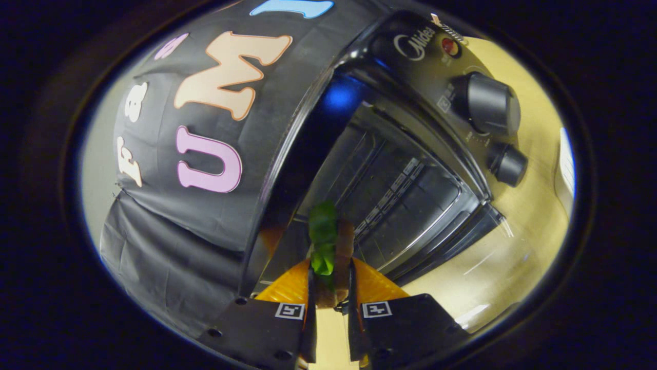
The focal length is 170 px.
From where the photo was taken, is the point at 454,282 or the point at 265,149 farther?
the point at 265,149

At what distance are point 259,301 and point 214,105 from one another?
1.993 feet

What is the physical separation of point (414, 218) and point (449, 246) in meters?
0.057

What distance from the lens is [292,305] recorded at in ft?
0.212

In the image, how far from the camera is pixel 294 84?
407 mm

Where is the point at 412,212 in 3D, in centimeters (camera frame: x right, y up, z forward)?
(9.3, -2.7, 17.8)

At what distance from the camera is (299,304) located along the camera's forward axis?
6.7 cm

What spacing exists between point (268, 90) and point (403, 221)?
53.2cm

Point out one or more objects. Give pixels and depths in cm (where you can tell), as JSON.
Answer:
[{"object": "larger knob", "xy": [490, 103]}, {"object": "glass door", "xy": [451, 241]}, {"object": "pale counter", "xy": [523, 216]}, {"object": "smaller knob", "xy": [508, 164]}, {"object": "small red indicator light", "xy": [450, 46]}, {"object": "open toaster oven", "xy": [410, 169], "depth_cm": 18.7}]

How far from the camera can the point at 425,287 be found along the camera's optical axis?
0.479ft

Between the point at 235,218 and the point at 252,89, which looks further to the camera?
the point at 235,218

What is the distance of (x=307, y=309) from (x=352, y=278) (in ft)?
0.138

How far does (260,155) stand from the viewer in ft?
1.798

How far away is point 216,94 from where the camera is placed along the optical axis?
0.353 meters

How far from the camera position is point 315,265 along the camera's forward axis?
116 mm

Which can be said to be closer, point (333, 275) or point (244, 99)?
point (333, 275)

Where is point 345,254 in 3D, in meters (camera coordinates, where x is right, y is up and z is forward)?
(0.011, -0.057, 0.126)

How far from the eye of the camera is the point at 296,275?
106mm
